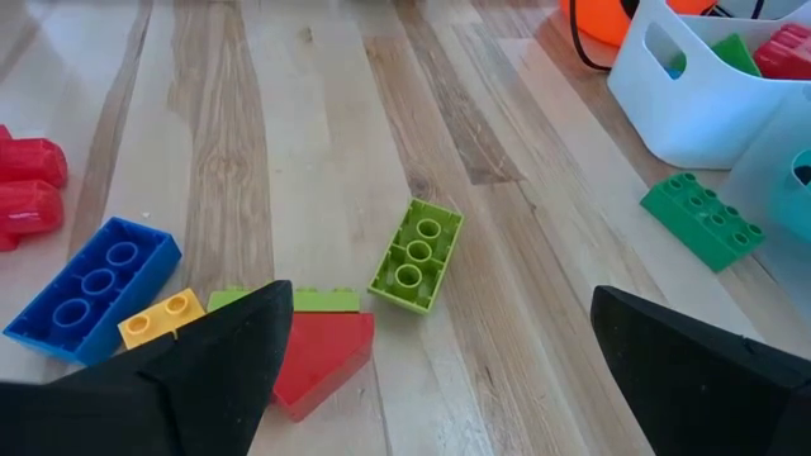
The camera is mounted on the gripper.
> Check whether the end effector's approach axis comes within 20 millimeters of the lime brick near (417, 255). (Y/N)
N
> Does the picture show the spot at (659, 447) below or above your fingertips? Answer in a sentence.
The spot at (659, 447) appears below the fingertips in the picture.
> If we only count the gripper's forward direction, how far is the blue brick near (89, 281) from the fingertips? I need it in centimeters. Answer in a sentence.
Moving straight along its axis, the tool tip reaches the level of the blue brick near (89, 281) after 6.8 centimeters.
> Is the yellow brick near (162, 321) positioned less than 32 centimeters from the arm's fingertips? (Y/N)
Y
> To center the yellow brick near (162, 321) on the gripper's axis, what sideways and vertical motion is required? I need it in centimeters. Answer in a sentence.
To center the yellow brick near (162, 321) on the tool axis, the gripper moves 11.5 centimeters left and 4.3 centimeters down.
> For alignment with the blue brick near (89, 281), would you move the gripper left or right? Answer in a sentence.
To line up with the blue brick near (89, 281), the gripper must shift left.
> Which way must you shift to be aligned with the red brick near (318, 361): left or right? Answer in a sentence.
Aligning the TCP with the red brick near (318, 361) requires a shift to the left.
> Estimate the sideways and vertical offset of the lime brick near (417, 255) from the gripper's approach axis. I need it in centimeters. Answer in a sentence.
The sideways and vertical offset from the gripper's axis to the lime brick near (417, 255) is 0.5 centimeters left and 3.4 centimeters down.
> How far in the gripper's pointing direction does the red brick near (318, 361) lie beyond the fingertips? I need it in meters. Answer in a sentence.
Depth-wise, along the approach, the red brick near (318, 361) lies in front of the fingers by 0.040 meters.
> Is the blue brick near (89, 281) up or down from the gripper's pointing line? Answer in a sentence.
In the end effector's frame, pointing straight at the blue brick near (89, 281) requires the gripper to move down.
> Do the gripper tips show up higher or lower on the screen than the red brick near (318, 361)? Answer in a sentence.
In the image, the gripper tips appear higher than the red brick near (318, 361).
